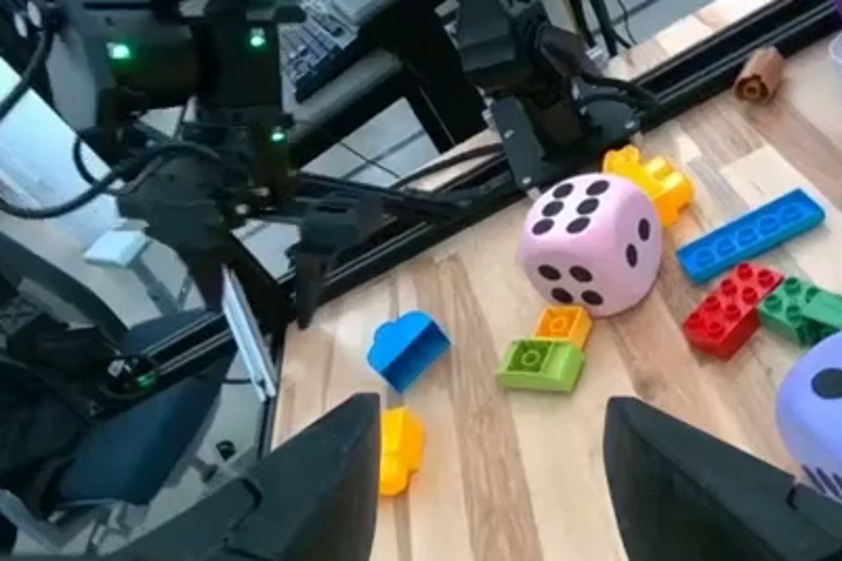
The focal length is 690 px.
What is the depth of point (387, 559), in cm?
46.5
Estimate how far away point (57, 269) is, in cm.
167.6
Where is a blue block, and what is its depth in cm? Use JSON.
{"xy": [788, 217], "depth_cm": 46.6}
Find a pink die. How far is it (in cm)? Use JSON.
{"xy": [591, 242], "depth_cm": 46.5}
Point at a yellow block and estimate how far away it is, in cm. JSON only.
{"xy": [400, 427], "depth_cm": 49.9}
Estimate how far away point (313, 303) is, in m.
0.48
